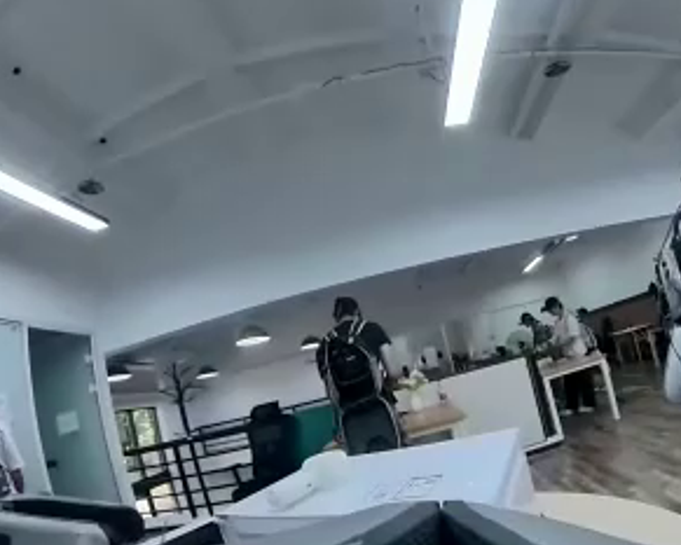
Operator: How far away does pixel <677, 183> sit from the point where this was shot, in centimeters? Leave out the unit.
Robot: 319.8
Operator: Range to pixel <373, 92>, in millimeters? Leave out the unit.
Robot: 3368
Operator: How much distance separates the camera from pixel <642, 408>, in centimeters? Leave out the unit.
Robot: 283.2
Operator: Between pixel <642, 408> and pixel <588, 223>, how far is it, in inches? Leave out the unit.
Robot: 89.6
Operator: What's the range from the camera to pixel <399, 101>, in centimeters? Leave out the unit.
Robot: 349.5
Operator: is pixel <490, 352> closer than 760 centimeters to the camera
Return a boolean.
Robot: True
